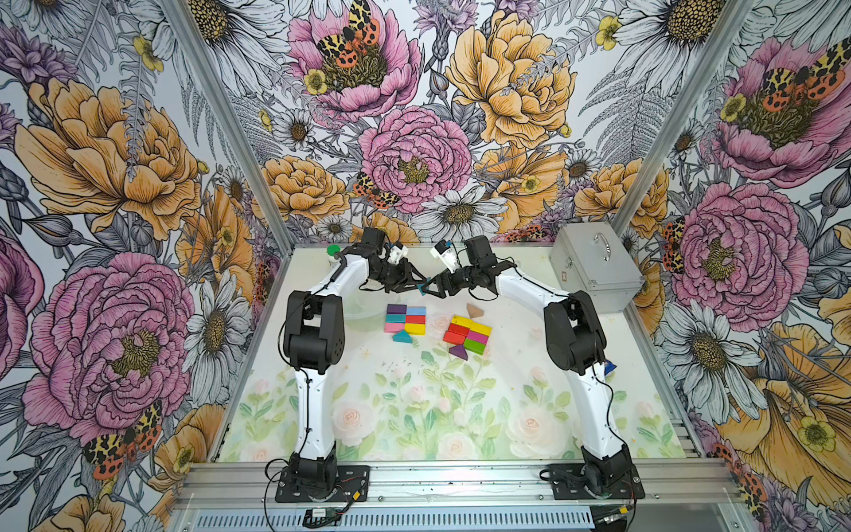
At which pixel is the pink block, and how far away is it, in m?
(391, 328), 1.007 m
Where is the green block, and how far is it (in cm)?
(477, 347), 97.6 cm
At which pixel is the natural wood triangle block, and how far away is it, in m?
(474, 311), 1.040 m
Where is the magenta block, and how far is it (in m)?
(471, 335), 0.990 m
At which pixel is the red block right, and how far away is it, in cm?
(462, 330), 99.8 cm
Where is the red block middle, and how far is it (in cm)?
(449, 336), 98.9 cm
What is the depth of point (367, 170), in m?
1.040
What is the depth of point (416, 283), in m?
0.934
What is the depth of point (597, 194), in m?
1.115
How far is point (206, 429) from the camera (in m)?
0.834
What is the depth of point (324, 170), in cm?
103.9
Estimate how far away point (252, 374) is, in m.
0.930
